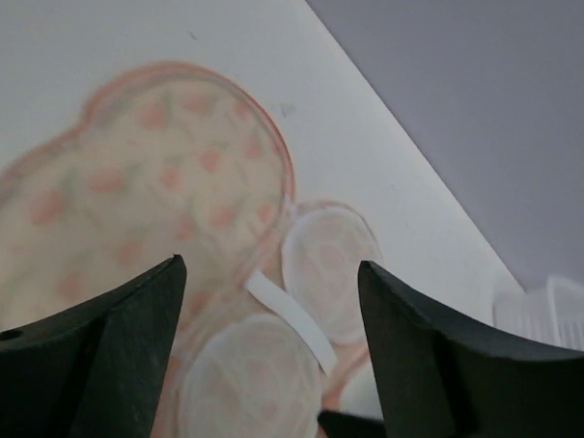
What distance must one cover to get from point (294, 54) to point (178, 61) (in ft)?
0.550

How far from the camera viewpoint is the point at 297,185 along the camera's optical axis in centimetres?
41.4

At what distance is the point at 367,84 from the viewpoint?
0.557 m

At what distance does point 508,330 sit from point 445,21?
1.605 ft

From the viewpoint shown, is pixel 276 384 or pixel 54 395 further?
pixel 276 384

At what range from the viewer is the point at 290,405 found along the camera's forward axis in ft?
1.131

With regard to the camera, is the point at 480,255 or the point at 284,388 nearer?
the point at 284,388

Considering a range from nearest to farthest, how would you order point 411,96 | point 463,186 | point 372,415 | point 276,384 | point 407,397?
point 407,397 < point 276,384 < point 372,415 < point 411,96 < point 463,186

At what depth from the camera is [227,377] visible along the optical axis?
315 millimetres

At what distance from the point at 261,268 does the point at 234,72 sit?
20.8 cm

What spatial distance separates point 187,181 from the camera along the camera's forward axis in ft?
1.085

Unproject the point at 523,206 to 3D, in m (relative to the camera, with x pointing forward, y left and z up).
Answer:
(0.642, -0.393, 0.020)

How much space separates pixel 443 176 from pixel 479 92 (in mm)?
166

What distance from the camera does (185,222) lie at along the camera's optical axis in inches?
12.62

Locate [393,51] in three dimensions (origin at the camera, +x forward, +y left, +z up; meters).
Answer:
(0.533, -0.143, 0.236)

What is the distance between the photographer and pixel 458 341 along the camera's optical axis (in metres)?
0.073

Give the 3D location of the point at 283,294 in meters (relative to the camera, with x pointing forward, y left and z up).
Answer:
(0.363, 0.008, -0.073)

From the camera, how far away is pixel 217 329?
313 mm

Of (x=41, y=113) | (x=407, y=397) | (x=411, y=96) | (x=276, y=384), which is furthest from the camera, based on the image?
(x=411, y=96)

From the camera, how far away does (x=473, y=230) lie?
67.2cm

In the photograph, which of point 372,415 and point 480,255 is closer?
point 372,415

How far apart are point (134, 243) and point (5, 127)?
0.383 ft

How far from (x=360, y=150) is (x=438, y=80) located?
0.159 m
